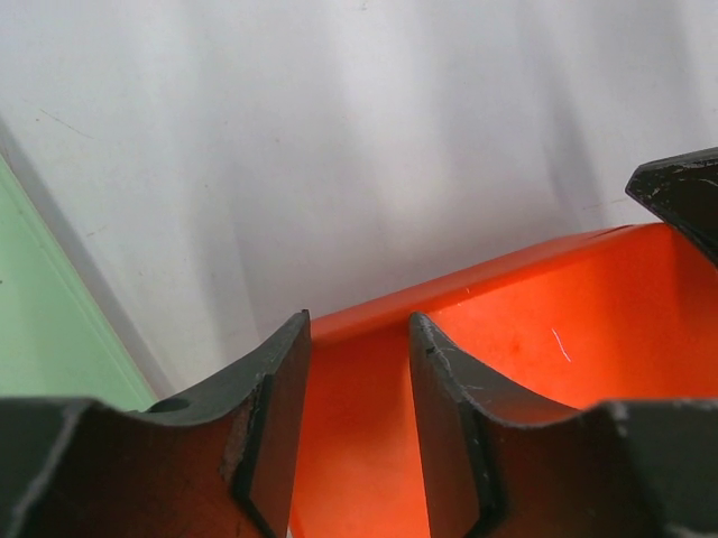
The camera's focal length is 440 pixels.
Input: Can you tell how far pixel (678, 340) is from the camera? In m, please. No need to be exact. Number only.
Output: 0.16
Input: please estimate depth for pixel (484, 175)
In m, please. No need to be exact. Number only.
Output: 0.23
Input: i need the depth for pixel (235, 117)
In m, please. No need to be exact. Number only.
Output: 0.21
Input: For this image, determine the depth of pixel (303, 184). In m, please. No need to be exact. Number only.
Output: 0.22
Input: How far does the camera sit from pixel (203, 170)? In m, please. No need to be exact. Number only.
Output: 0.21
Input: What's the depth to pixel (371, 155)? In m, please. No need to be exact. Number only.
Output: 0.22
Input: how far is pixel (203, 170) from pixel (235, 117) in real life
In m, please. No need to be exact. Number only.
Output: 0.03
